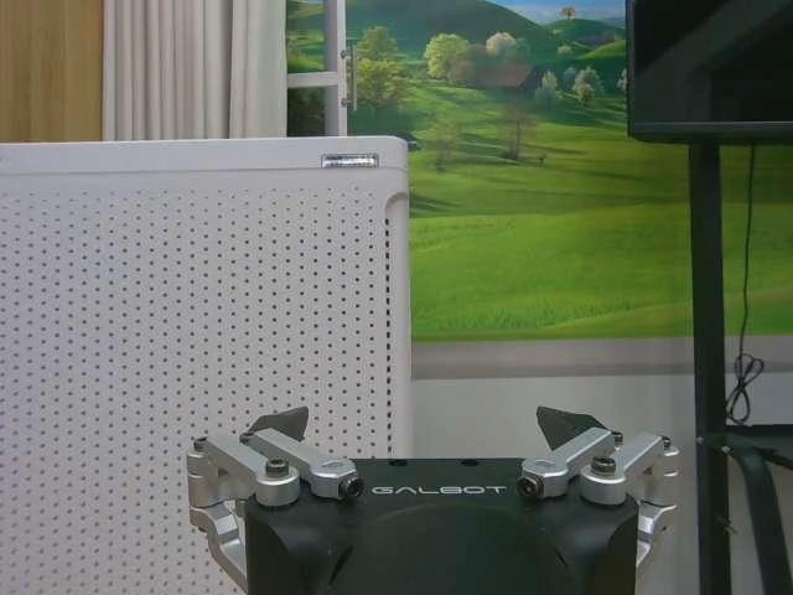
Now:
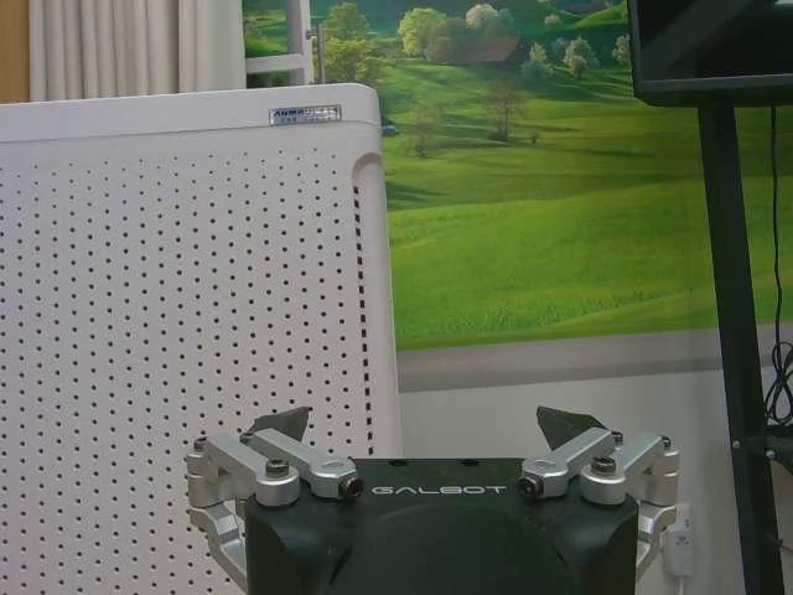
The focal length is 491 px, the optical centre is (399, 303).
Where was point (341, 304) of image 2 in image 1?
[371, 312]
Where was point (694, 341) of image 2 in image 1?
[674, 347]
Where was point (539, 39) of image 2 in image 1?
[552, 67]
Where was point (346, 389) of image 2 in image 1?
[372, 378]
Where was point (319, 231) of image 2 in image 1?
[356, 253]
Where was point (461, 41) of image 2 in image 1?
[481, 66]
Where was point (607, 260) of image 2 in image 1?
[600, 272]
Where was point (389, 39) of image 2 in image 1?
[416, 61]
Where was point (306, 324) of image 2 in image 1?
[343, 326]
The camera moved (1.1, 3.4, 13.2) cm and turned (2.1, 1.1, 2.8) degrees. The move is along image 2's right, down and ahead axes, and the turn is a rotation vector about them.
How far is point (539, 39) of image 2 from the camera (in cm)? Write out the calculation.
In image 1: (552, 67)
Lens distortion: small
With the camera's turn undone = (552, 67) rotated by (-2.1, -1.1, -2.8) degrees = (528, 83)
Disparity in y = 83 − 39 = 44 px
Pixels from centre = 83 − 303 = -220 px
Depth = (focal length × move down − pixels from centre × move ahead) / disparity = (491 × 3.4 − (-220) × 13.2) / 44 = (1669.4 − (-2904)) / 44 = 4573.4 / 44 = 103.9 cm
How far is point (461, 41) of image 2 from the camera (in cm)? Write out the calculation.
In image 1: (481, 66)
Lens distortion: small
With the camera's turn undone = (481, 66) rotated by (-2.1, -1.1, -2.8) degrees = (459, 85)
Disparity in y = 85 − 41 = 44 px
Pixels from centre = 85 − 303 = -218 px
Depth = (focal length × move down − pixels from centre × move ahead) / disparity = (491 × 3.4 − (-218) × 13.2) / 44 = (1669.4 − (-2877.6)) / 44 = 4547 / 44 = 103.3 cm
